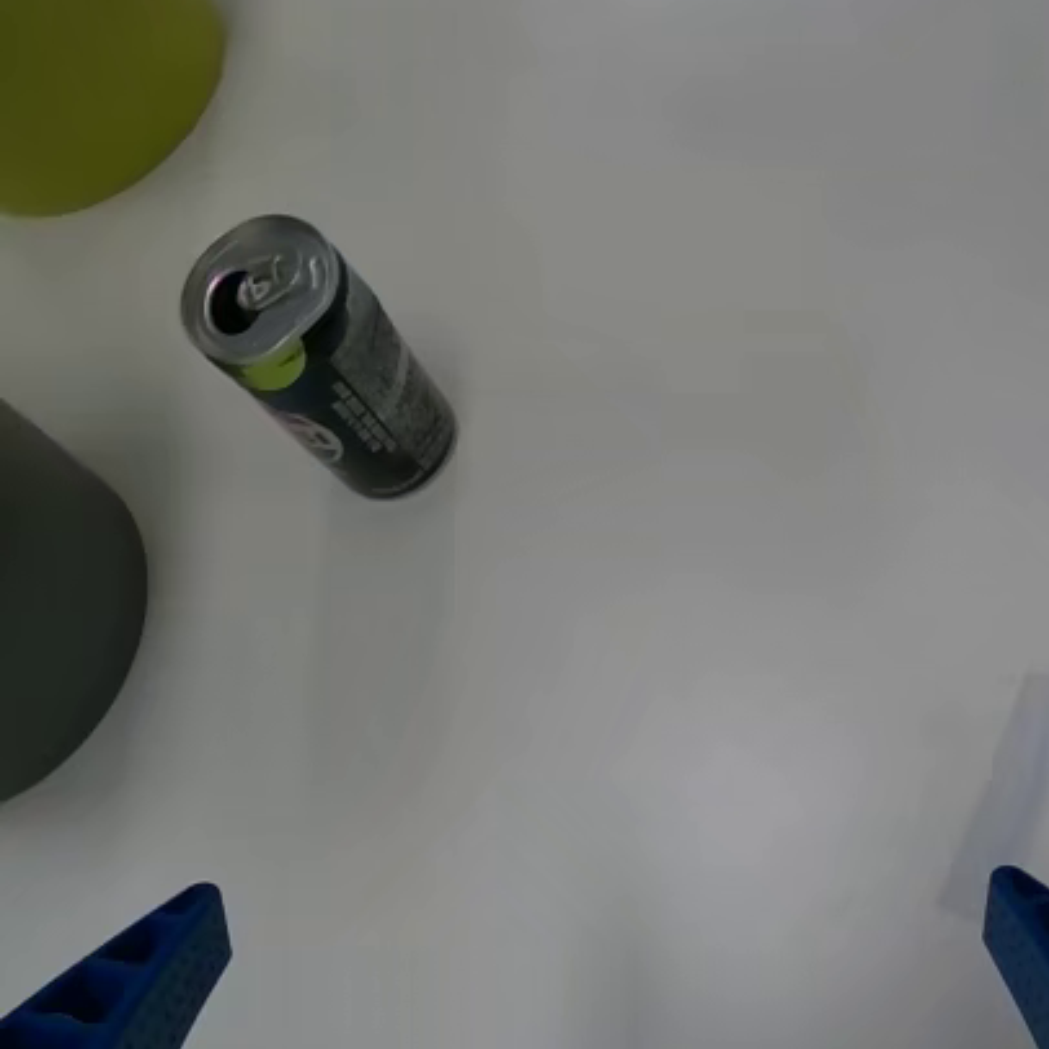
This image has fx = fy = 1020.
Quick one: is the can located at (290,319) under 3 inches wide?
yes
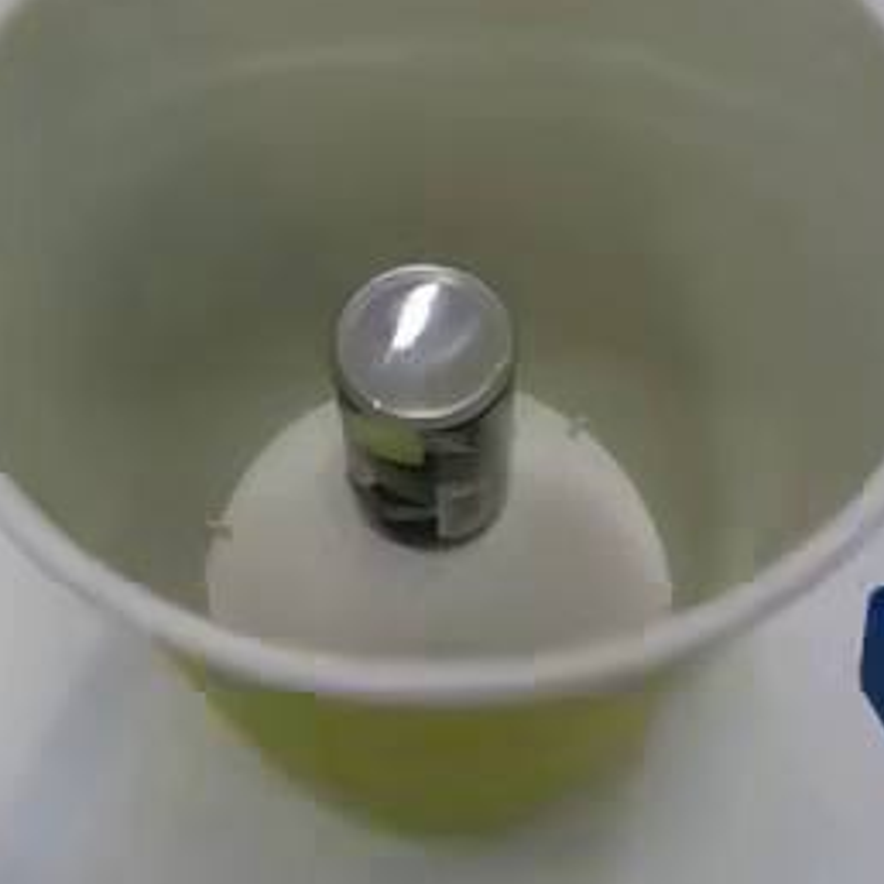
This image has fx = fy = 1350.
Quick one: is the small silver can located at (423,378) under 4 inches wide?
yes
